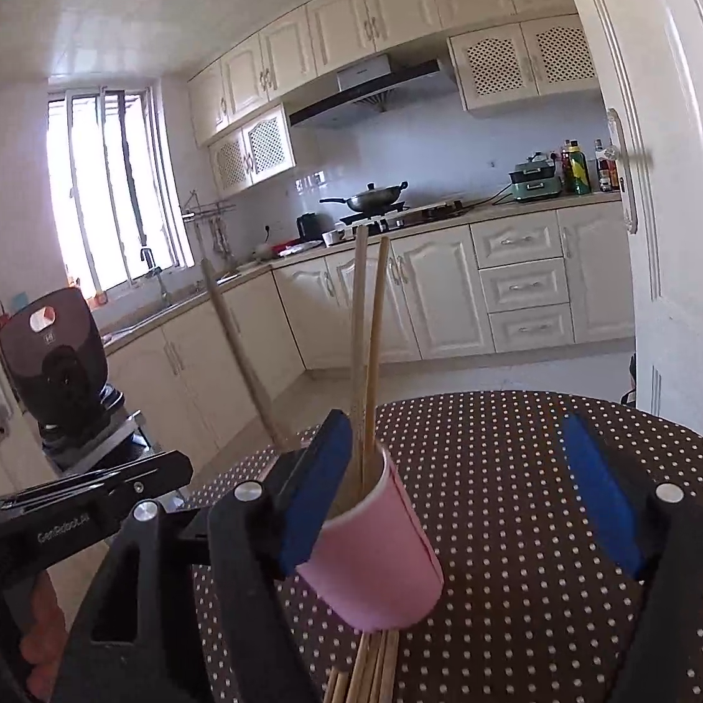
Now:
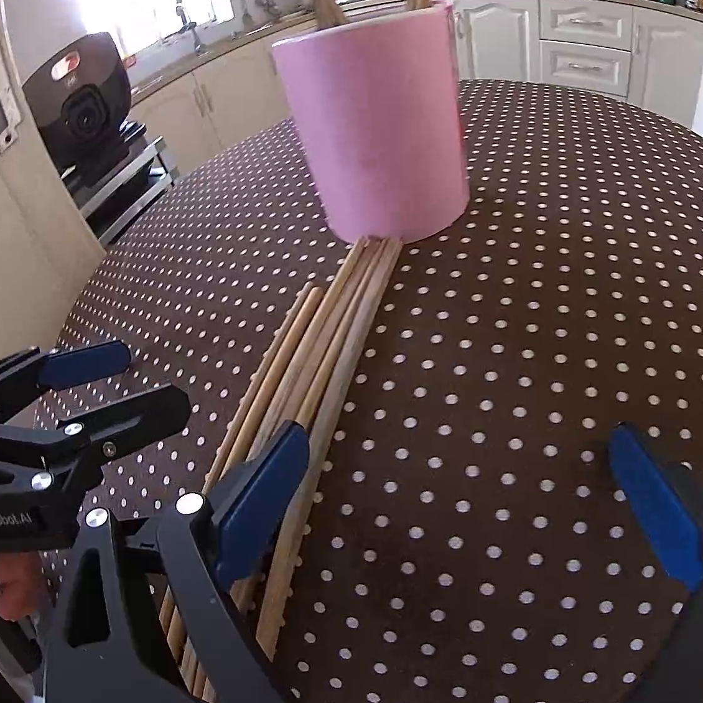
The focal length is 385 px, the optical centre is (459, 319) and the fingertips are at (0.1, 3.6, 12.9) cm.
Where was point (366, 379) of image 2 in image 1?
out of view
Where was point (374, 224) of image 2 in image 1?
[374, 621]
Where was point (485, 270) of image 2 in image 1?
[468, 648]
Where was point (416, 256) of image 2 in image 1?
[412, 641]
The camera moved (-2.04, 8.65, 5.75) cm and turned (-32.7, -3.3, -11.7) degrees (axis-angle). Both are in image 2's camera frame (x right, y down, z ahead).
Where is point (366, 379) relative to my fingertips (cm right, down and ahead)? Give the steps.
In image 1: out of view, so can't triangulate
Depth by eye: about 13.1 cm
Right of the camera = (x - centre x) * depth / focal length = (366 - 459) * 13.1 / 385 = -3.2 cm
Down from the camera = (y - centre y) * depth / focal length = (379 - 319) * 13.1 / 385 = 2.0 cm
From the fingertips = (right, down, depth) - fingertips = (-3.2, 2.0, 13.1) - (0.1, 3.6, 12.9) = (-3.3, -1.6, 0.2) cm
Would closing now pinch that exact spot? maybe
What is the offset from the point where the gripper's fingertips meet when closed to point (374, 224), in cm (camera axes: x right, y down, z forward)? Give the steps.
In image 1: (374, 621)
Lens distortion: too large to triangulate
Depth by eye: about 16.8 cm
Right of the camera: about -3.9 cm
Down from the camera: about -4.3 cm
From the fingertips = (right, down, depth) - fingertips = (-3.9, -4.3, 16.8) - (0.1, 3.6, 12.9) = (-4.0, -7.9, 3.9) cm
Would closing now pinch that exact spot? no
